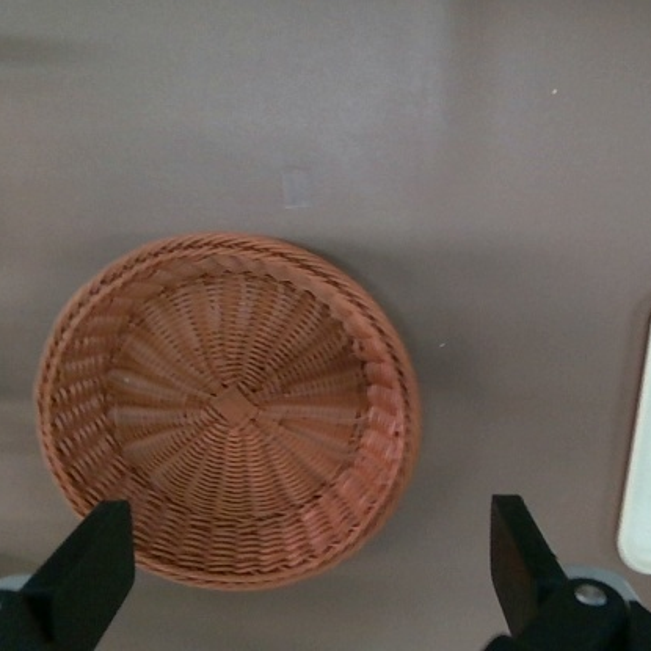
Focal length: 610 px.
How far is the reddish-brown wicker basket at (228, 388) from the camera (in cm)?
47.0
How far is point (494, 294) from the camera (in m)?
0.51
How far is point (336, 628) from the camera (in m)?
0.57
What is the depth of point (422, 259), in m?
0.51
